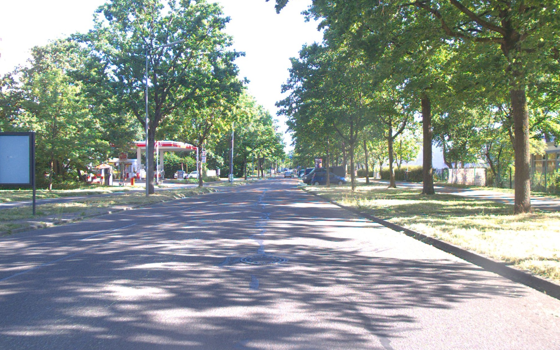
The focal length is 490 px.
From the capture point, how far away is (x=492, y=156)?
38.1m

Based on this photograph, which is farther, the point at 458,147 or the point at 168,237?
the point at 458,147

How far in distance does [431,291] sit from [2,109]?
46.0m

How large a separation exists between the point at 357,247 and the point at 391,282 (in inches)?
123

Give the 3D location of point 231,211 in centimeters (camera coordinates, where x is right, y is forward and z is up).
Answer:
(-185, 1889, -132)

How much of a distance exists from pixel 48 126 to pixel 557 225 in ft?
141

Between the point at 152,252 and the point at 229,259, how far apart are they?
5.88 ft

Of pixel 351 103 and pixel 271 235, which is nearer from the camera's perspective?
pixel 271 235

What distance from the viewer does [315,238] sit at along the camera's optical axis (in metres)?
11.3

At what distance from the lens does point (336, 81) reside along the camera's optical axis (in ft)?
99.2

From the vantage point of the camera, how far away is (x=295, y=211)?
1852 cm

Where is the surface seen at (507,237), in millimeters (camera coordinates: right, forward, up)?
(4768, 10255, -1249)

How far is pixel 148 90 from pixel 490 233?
24.8 m

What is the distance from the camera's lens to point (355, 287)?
21.6 feet

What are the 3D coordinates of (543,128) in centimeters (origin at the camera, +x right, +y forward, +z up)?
(1818, 3362, 307)

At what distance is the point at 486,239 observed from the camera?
32.6 ft

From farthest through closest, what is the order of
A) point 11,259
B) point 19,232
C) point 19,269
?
point 19,232, point 11,259, point 19,269

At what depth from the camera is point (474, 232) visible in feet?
36.1

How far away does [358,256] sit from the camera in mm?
9027

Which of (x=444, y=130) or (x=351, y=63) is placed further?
(x=444, y=130)

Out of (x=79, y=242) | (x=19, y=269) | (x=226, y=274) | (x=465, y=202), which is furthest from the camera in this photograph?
(x=465, y=202)

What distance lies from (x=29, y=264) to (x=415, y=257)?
698 cm

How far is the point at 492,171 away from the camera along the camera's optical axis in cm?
3792
